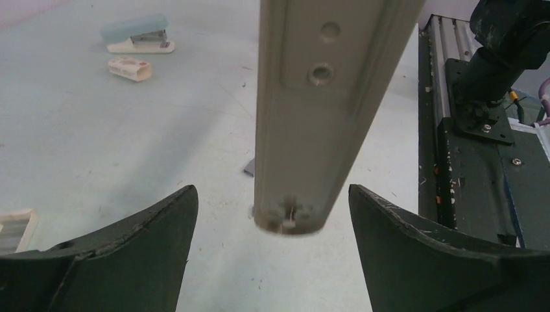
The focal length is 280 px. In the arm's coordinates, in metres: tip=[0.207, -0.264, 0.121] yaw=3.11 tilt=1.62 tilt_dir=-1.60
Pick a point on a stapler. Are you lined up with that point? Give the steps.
Stapler: pixel (132, 36)
Spot straight below the gripper: (269, 271)
Error right in the image ≈ -0.221 m
Error up in the image ≈ 0.349 m
Image right, in the arm's axes = (cos(yaw), sin(yaw)) = (cos(3.11), sin(3.11)) = (-1.000, 0.032)
Image up, in the arm's axes = (-sin(yaw), cos(yaw)) = (-0.032, -1.000)
Move = error right · image right + error up · image up = -0.221 · (-1.000, 0.032) + 0.349 · (-0.032, -1.000) = (0.210, -0.356) m
New position = tip + move = (0.207, -0.264) + (0.210, -0.356) = (0.417, -0.620) m
Length of the move = √(0.210² + (-0.356)²) = 0.413 m
Lined up (within 0.02 m)? 0.413 ≥ 0.02, so no
